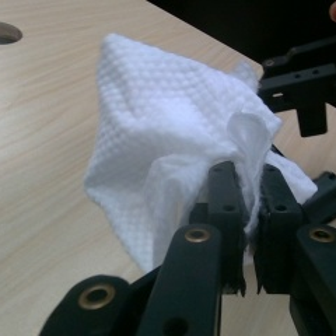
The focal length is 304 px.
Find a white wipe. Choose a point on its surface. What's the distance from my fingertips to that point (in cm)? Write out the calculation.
Where the fingertips would meet: at (240, 185), depth: about 11.2 cm
White wipe: at (161, 139), depth: about 10.3 cm
Ahead = object depth - fingertip depth = 10.3 - 11.2 = -0.9 cm
Right of the fingertips: about -2.8 cm
Down from the fingertips: about -1.6 cm
Straight-line distance = sqrt(ahead^2 + right^2 + down^2) = sqrt((-0.9)^2 + (-2.8)^2 + (-1.6)^2) = 3.3 cm
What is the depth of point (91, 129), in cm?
26.7
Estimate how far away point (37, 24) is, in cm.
35.3
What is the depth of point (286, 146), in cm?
33.5
